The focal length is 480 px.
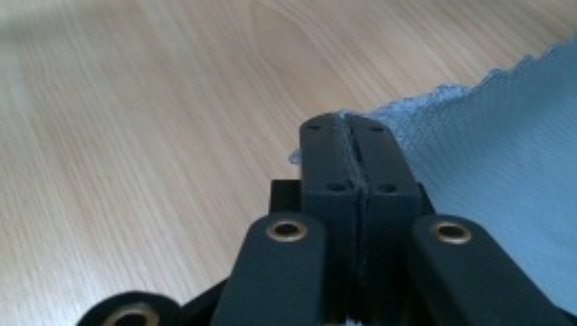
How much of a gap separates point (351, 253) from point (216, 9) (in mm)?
167

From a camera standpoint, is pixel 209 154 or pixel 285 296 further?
pixel 209 154

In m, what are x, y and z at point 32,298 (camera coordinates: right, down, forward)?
(-0.080, 0.042, 0.154)

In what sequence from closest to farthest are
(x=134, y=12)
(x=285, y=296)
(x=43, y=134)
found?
(x=285, y=296)
(x=43, y=134)
(x=134, y=12)

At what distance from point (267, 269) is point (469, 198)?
0.429 feet

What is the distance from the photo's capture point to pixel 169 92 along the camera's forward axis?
0.638ft

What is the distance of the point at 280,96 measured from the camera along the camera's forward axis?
19.4 cm

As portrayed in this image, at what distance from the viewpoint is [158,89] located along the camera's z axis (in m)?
0.195

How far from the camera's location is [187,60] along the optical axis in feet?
0.665

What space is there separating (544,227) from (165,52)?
16.4 centimetres

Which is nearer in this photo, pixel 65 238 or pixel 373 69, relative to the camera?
pixel 65 238

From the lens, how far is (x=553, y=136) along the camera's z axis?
0.185 meters

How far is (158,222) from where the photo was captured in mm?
167

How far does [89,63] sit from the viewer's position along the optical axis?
0.201 metres

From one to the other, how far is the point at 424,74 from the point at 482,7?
2.12 inches

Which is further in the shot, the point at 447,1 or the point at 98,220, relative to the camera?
the point at 447,1

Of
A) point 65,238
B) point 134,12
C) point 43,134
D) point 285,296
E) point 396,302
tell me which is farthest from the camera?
point 134,12

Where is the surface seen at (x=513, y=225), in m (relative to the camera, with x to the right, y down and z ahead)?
(0.080, 0.022, 0.170)

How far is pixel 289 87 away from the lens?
196mm

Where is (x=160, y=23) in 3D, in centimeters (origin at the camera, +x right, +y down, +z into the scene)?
(-5.7, -6.2, 21.3)

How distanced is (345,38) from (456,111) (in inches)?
2.33

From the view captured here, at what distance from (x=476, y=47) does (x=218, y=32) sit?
4.49 inches

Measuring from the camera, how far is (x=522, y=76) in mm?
195
